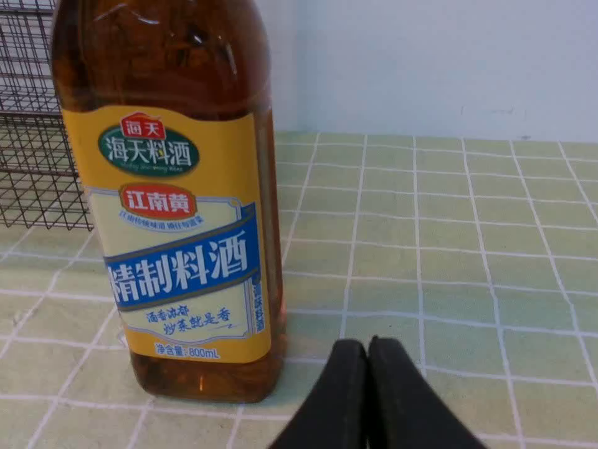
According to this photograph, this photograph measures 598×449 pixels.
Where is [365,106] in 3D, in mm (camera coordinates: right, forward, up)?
(67, 573, 119)

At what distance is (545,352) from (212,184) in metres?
0.22

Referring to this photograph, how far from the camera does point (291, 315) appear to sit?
35.7cm

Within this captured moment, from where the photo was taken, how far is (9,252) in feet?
1.40

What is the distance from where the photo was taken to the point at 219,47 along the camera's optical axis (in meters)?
0.20

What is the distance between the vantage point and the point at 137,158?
22.5cm

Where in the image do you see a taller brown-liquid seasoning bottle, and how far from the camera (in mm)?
(175,188), 230 mm

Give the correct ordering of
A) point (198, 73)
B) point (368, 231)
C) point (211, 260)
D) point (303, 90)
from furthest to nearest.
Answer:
1. point (303, 90)
2. point (368, 231)
3. point (211, 260)
4. point (198, 73)

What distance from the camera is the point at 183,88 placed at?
20.7cm

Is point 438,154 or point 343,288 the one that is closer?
point 343,288

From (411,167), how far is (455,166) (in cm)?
4.2

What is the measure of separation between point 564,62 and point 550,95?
3.3 centimetres

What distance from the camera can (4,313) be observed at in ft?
1.22

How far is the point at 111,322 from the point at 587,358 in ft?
0.94

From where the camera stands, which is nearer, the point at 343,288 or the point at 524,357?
the point at 524,357

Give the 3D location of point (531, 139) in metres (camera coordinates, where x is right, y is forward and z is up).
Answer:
(0.239, 0.567, 0.088)

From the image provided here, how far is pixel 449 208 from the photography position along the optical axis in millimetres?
458

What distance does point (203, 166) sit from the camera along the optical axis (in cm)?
22.3
